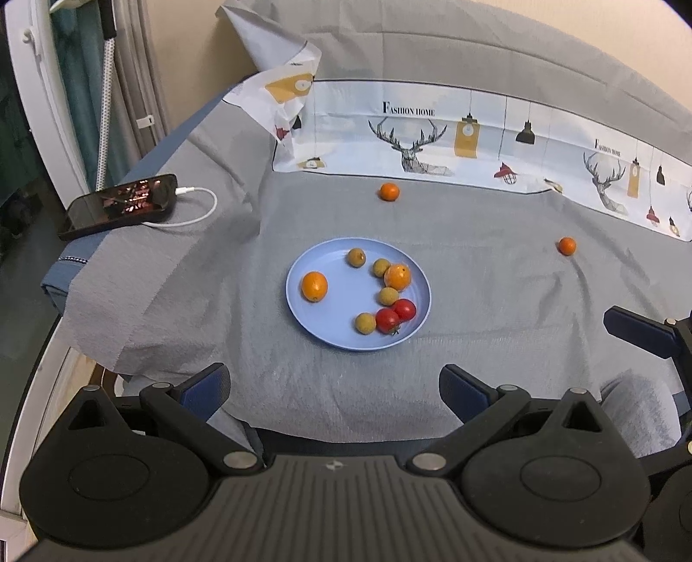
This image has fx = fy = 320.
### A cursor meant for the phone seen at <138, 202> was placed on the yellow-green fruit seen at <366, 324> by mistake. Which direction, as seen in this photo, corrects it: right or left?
left

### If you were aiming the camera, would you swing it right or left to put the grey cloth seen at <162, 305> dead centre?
left

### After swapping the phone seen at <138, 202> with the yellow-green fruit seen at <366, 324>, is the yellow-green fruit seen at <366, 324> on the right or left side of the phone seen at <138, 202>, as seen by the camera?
left

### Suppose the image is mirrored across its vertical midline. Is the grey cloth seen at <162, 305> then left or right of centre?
right

